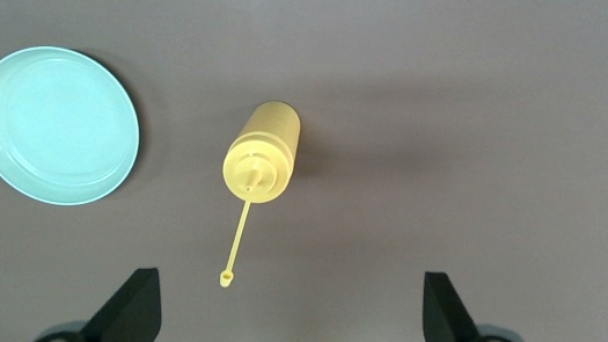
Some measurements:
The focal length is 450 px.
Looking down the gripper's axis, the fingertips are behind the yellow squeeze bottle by 23.4 cm.
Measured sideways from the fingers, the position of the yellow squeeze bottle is 4.5 cm left.
